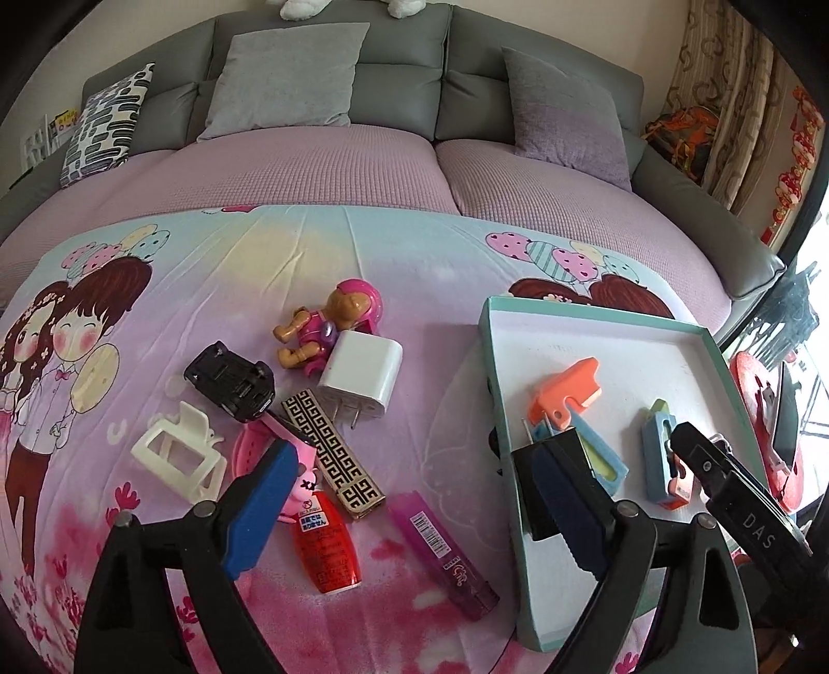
gripper aperture needed for the white charger?
[A] 0.041 m
[B] 0.068 m
[C] 0.025 m
[D] 0.112 m
[A]
Work out how far the tray is from the camera's viewpoint.
[A] 0.052 m
[B] 0.114 m
[C] 0.250 m
[C]
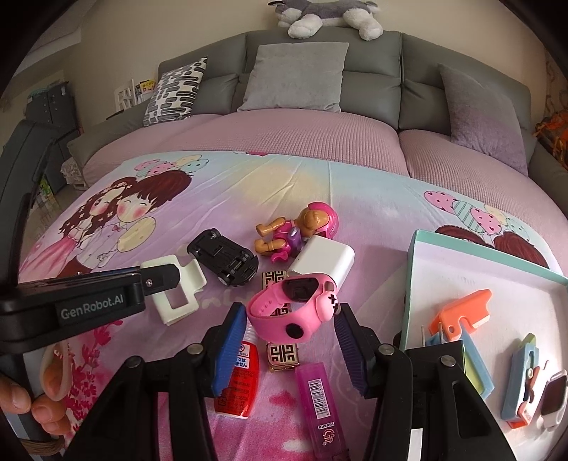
gripper aperture needed for the pink watch?
[A] 0.027 m
[B] 0.046 m
[C] 0.016 m
[B]
Work out how far the white charger at pixel column 332, row 258 is from the camera's viewpoint.
[A] 0.272 m
[B] 0.106 m
[C] 0.170 m
[D] 0.434 m
[C]
